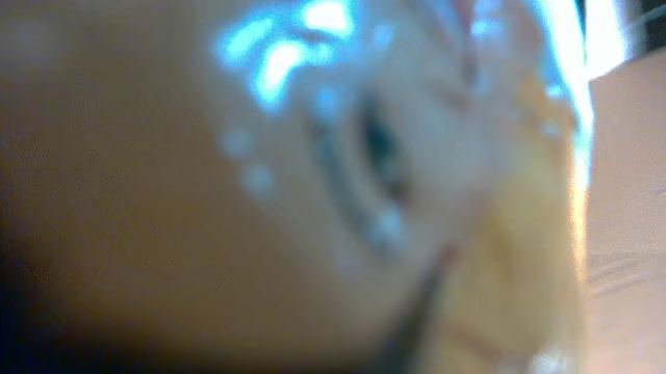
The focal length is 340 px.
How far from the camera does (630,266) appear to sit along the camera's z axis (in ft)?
2.15

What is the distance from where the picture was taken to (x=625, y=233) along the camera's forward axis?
67.9 cm

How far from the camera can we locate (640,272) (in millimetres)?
647
